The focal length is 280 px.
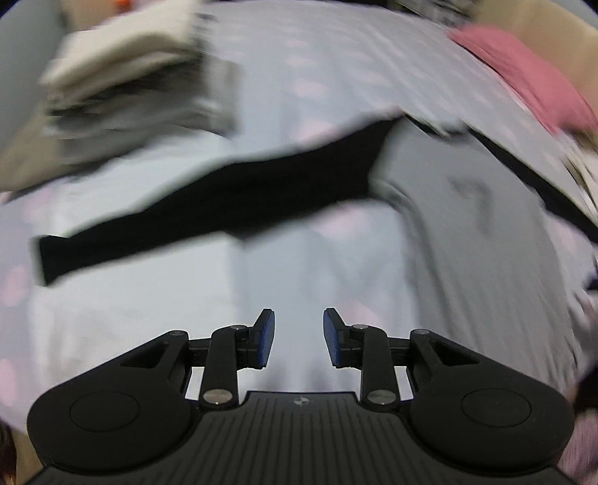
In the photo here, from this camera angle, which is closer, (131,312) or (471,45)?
(131,312)

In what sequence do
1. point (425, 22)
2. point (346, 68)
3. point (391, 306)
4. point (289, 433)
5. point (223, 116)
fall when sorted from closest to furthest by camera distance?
point (289, 433) < point (391, 306) < point (223, 116) < point (346, 68) < point (425, 22)

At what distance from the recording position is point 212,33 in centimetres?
71.5

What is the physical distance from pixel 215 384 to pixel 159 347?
0.031 m

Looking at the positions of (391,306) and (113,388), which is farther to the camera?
(391,306)

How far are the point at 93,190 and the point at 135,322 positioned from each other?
0.639ft

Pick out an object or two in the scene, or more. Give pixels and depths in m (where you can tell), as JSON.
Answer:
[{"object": "grey long-sleeved shirt", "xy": [460, 224], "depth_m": 0.348}, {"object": "pink pillow", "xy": [523, 71]}]

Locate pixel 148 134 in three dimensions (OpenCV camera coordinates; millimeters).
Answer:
(-212, -152, 326)

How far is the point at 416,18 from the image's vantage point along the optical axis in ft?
3.707

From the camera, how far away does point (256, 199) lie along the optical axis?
1.043 feet

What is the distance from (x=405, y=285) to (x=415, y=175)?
0.617 ft

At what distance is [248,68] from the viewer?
0.546 m

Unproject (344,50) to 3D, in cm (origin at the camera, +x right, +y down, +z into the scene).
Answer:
(12.7, -54.7, 64.7)

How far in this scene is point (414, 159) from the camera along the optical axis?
41.1cm

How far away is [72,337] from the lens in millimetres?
195

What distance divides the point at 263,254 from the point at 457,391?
26.9cm

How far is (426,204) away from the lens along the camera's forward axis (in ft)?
1.187

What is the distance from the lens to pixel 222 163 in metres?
0.321
